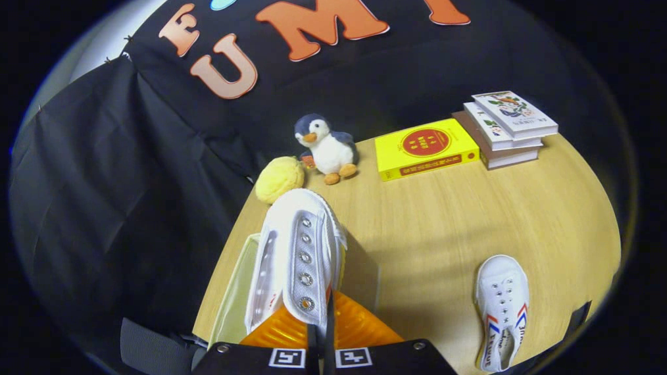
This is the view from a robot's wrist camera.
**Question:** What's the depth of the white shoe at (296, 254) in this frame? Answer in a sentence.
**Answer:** I'd estimate 12.9 centimetres.

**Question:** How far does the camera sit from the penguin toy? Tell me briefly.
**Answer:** Estimated at 60.4 centimetres.

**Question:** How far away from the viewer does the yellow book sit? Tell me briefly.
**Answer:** Close to 52.1 centimetres.

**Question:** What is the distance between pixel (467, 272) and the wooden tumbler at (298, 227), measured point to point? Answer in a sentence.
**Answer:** I can't spot any wooden tumbler.

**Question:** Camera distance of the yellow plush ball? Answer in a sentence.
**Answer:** The yellow plush ball sits about 62.6 centimetres away.

